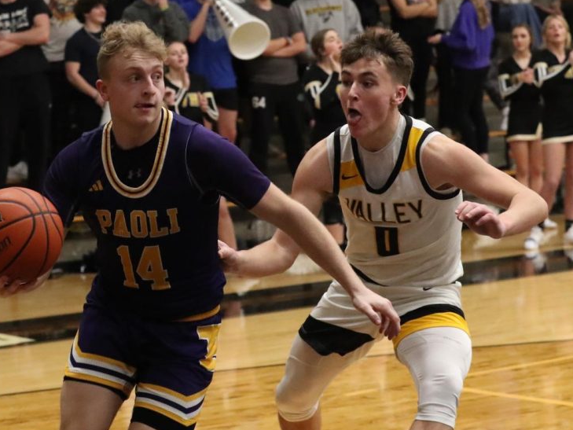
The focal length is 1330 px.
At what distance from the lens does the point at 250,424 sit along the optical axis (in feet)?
21.2

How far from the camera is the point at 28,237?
166 inches

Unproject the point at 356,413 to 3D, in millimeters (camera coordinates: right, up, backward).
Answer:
(346, -983, -6600)

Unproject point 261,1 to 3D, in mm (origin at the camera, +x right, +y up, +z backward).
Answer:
(-230, 1952, -12190)

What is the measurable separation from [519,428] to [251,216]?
7041 mm

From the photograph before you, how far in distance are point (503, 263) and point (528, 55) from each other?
2.18 metres

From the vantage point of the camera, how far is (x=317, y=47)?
1158cm

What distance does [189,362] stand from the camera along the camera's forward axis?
4.43 metres

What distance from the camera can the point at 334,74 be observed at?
37.5 ft

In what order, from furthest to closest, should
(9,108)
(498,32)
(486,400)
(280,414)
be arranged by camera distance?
(498,32) → (9,108) → (486,400) → (280,414)

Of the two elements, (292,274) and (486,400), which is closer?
(486,400)

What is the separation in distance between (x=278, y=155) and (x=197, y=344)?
30.8 ft

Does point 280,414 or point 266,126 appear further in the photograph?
point 266,126

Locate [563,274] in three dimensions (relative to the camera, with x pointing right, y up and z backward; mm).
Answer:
(2215, -477, -10682)

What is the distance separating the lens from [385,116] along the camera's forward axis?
15.8 feet

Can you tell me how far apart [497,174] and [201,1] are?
7485mm

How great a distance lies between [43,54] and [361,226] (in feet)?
22.4

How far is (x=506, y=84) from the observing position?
490 inches

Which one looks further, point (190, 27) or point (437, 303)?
point (190, 27)

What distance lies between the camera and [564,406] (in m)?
6.50

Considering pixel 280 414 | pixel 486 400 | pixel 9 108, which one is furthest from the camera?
pixel 9 108

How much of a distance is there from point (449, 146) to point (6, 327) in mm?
5430

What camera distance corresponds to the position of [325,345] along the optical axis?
16.4ft
